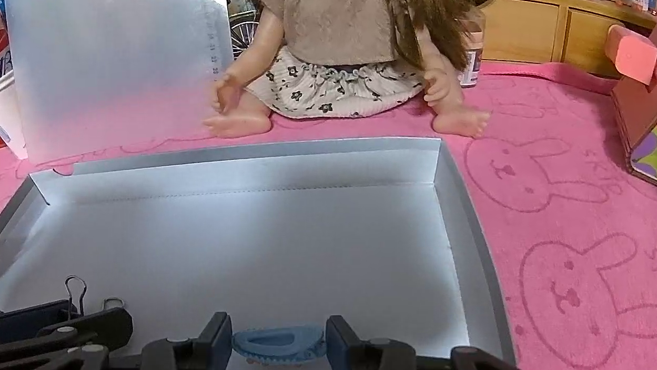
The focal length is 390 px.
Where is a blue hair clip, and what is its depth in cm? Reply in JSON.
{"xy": [279, 345], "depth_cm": 15.8}
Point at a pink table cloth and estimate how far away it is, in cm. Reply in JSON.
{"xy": [570, 292], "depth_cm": 16.3}
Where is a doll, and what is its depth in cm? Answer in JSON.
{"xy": [345, 25], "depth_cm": 26.5}
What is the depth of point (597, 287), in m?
0.160
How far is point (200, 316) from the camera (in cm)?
18.9
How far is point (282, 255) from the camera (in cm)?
20.7
